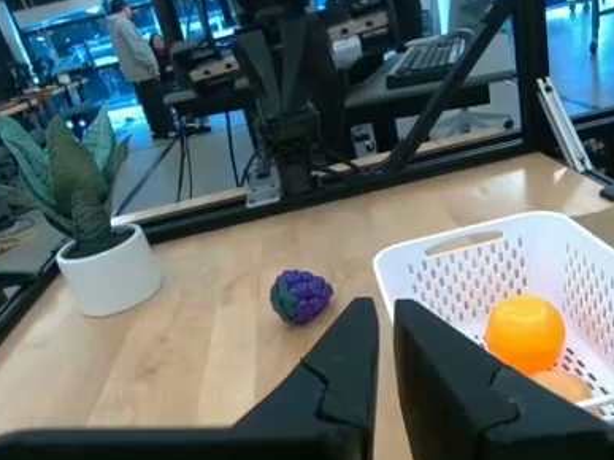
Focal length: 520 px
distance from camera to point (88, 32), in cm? around 437.4 cm
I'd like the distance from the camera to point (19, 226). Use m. around 3.852 m
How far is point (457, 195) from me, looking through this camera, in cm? around 66.6 cm
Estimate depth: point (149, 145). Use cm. around 453.4 cm
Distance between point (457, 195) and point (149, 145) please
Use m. around 4.220 m
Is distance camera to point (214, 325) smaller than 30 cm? no
